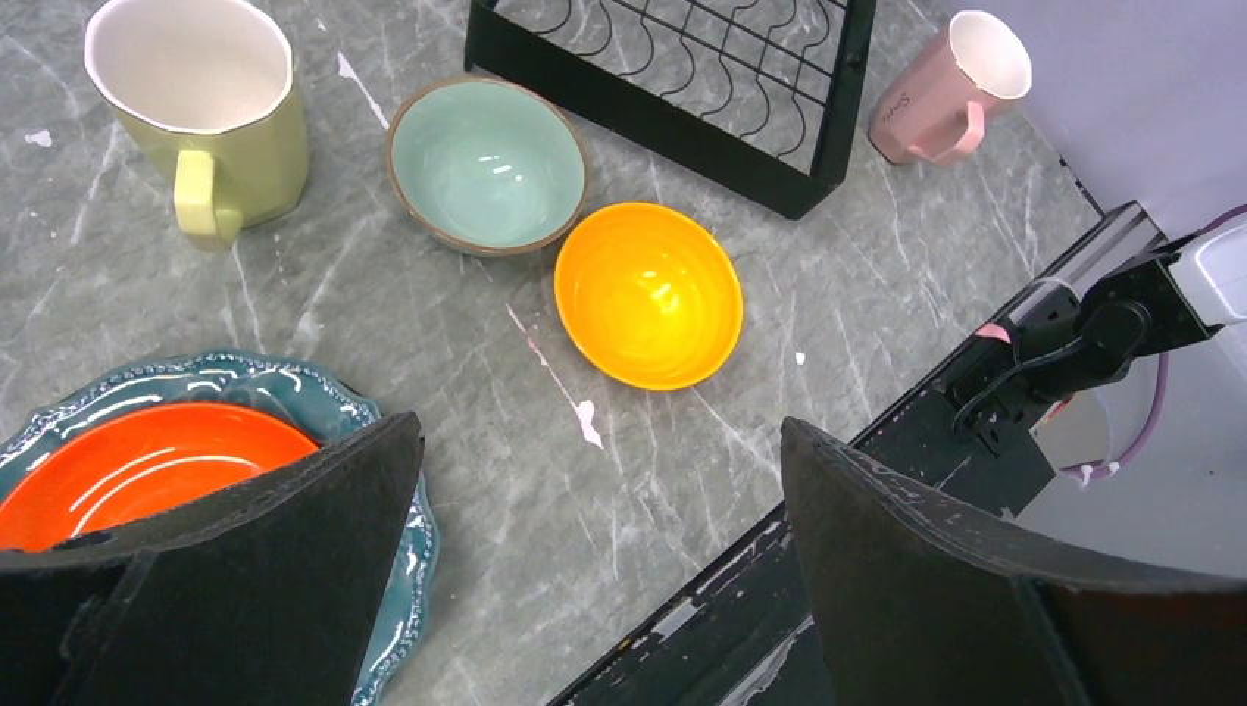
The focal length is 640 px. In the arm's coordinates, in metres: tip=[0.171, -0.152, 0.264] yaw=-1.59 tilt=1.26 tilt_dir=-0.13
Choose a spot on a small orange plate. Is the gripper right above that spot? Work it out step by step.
Small orange plate: pixel (171, 452)
Spot straight below the gripper: (473, 527)
Error right in the picture ≈ -0.152 m
Error up in the picture ≈ 0.026 m
Picture right, in the arm's axes = (cos(yaw), sin(yaw)) = (cos(-1.59), sin(-1.59)) = (-0.019, -1.000)
Picture up, in the arm's axes = (-sin(yaw), cos(yaw)) = (1.000, -0.019)
Move = error right * picture right + error up * picture up = -0.152 * (-0.019, -1.000) + 0.026 * (1.000, -0.019) = (0.029, 0.152) m
Target = tip + move = (0.171, -0.152) + (0.029, 0.152) = (0.200, 0.000) m
Length of the move = sqrt(0.029^2 + 0.152^2) = 0.155 m
Lined up (within 0.02 m)? 0.155 >= 0.02, so no
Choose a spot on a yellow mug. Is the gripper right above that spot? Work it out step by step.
Yellow mug: pixel (188, 58)
Spot straight below the gripper: (473, 527)
Error right in the picture ≈ -0.167 m
Error up in the picture ≈ 0.208 m
Picture right, in the arm's axes = (cos(yaw), sin(yaw)) = (cos(-1.59), sin(-1.59)) = (-0.019, -1.000)
Picture up, in the arm's axes = (-sin(yaw), cos(yaw)) = (1.000, -0.019)
Move = error right * picture right + error up * picture up = -0.167 * (-0.019, -1.000) + 0.208 * (1.000, -0.019) = (0.211, 0.163) m
Target = tip + move = (0.171, -0.152) + (0.211, 0.163) = (0.382, 0.011) m
Length of the move = sqrt(0.211^2 + 0.163^2) = 0.267 m
Lined up (within 0.02 m)? 0.267 >= 0.02, so no
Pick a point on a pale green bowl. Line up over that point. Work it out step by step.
Pale green bowl: pixel (487, 168)
Spot straight below the gripper: (473, 527)
Error right in the picture ≈ -0.014 m (as if seen from straight overhead; perspective puts the point's pixel right of the landing spot)
Error up in the picture ≈ 0.223 m
Picture right, in the arm's axes = (cos(yaw), sin(yaw)) = (cos(-1.59), sin(-1.59)) = (-0.019, -1.000)
Picture up, in the arm's axes = (-sin(yaw), cos(yaw)) = (1.000, -0.019)
Move = error right * picture right + error up * picture up = -0.014 * (-0.019, -1.000) + 0.223 * (1.000, -0.019) = (0.223, 0.010) m
Target = tip + move = (0.171, -0.152) + (0.223, 0.010) = (0.394, -0.142) m
Length of the move = sqrt(0.223^2 + 0.010^2) = 0.223 m
Already lined up (within 0.02 m)? 0.223 >= 0.02, so no
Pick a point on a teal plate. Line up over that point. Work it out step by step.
Teal plate: pixel (287, 389)
Spot straight below the gripper: (473, 527)
Error right in the picture ≈ -0.105 m
Error up in the picture ≈ 0.062 m
Picture right, in the arm's axes = (cos(yaw), sin(yaw)) = (cos(-1.59), sin(-1.59)) = (-0.019, -1.000)
Picture up, in the arm's axes = (-sin(yaw), cos(yaw)) = (1.000, -0.019)
Move = error right * picture right + error up * picture up = -0.105 * (-0.019, -1.000) + 0.062 * (1.000, -0.019) = (0.064, 0.104) m
Target = tip + move = (0.171, -0.152) + (0.064, 0.104) = (0.235, -0.048) m
Length of the move = sqrt(0.064^2 + 0.104^2) = 0.122 m
Already lined up (within 0.02 m)? 0.122 >= 0.02, so no
